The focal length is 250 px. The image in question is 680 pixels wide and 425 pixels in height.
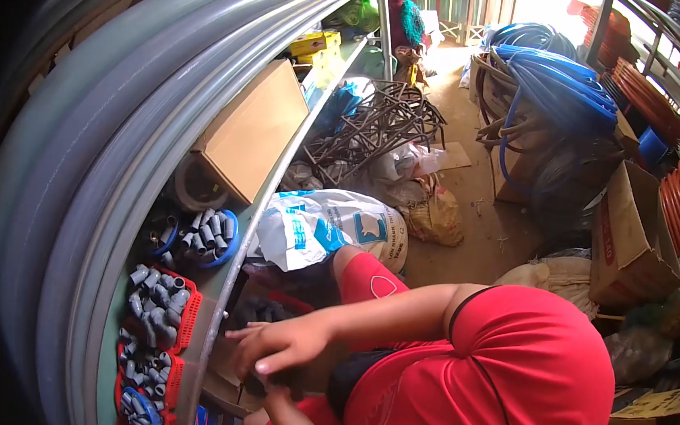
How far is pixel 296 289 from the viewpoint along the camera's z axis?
1214 millimetres

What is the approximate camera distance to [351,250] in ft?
2.28

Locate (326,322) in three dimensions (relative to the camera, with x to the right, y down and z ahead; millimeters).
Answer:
(-21, 155, 325)

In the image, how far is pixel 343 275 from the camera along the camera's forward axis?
2.146ft

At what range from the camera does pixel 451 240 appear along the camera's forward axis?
118.4 cm

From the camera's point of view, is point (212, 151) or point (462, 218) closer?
point (212, 151)

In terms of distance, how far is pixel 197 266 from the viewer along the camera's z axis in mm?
591

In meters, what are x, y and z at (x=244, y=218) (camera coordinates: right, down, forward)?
(-0.273, 0.016, 0.669)

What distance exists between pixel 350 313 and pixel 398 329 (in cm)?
7.7

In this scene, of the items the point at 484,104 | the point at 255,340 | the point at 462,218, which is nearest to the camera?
the point at 255,340

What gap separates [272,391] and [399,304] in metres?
0.25

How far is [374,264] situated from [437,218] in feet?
2.23

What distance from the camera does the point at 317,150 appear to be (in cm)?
124.4

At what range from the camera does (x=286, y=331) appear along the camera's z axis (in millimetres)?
309

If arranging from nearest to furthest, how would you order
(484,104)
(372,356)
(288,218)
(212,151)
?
(372,356)
(212,151)
(288,218)
(484,104)

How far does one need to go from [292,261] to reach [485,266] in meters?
1.05

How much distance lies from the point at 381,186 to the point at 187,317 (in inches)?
42.28

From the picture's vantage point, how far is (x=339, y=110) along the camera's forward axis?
4.208ft

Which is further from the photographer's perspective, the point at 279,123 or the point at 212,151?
the point at 279,123

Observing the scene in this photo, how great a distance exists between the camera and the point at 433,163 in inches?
48.63

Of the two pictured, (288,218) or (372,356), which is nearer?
(372,356)

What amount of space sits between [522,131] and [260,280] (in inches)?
49.64

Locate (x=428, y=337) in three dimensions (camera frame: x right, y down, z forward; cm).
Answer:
(13.7, 20.2, 34.3)
